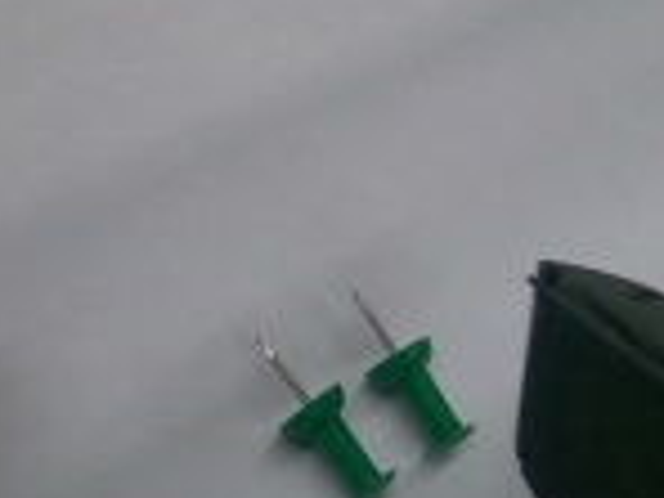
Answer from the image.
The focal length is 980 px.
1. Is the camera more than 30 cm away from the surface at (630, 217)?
No
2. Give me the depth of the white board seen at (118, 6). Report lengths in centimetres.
14.9 cm
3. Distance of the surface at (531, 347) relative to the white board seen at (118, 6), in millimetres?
84 mm
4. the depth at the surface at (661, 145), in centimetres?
16.9 cm
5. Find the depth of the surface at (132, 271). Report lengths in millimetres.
124 mm
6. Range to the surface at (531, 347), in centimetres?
10.4 cm
